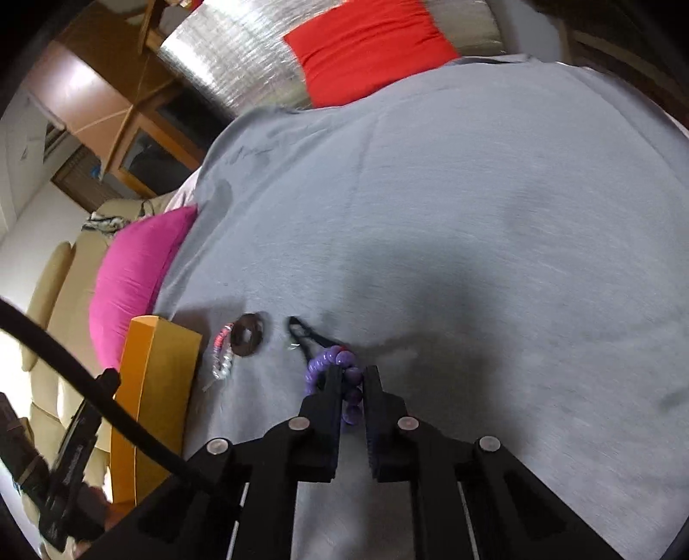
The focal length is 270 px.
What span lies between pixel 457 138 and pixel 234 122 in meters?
0.54

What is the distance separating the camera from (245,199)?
1.351ft

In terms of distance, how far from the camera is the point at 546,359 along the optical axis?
103 mm

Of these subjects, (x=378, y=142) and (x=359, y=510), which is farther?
(x=378, y=142)

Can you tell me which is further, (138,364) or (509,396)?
(138,364)

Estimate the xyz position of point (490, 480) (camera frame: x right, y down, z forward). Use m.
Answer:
(0.038, 0.048, 0.052)

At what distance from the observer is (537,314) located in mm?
114

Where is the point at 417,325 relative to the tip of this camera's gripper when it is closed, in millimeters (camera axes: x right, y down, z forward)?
(39, -24, 19)

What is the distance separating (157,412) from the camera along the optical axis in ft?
0.69

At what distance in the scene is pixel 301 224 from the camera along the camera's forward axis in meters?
0.27

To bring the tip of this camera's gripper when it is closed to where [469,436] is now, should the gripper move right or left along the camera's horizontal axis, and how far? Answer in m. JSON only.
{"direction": "right", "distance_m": 0.057}

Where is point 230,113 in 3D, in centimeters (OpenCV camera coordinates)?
(-45.3, -72.8, 74.7)

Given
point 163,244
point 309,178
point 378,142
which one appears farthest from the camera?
point 163,244

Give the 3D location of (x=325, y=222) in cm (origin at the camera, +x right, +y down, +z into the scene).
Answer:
(-2.2, -7.7, 24.4)

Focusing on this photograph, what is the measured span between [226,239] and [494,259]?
38.0 cm

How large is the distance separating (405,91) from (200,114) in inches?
33.22

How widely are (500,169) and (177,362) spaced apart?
36.2cm

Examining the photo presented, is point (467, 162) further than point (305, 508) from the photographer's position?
Yes

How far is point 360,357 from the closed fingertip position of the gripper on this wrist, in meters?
0.03

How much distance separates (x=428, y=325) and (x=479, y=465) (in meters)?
0.09

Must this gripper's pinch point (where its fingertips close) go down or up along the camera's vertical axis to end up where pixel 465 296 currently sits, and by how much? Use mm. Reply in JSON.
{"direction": "up", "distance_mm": 40}

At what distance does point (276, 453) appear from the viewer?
2.57 inches

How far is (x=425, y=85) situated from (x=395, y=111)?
10.3cm

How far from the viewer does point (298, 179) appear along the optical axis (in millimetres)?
335

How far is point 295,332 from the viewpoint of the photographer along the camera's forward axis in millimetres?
199

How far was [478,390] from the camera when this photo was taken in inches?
4.54

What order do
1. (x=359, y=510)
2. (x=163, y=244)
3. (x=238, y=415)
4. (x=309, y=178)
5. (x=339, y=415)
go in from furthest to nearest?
(x=163, y=244) → (x=309, y=178) → (x=238, y=415) → (x=359, y=510) → (x=339, y=415)
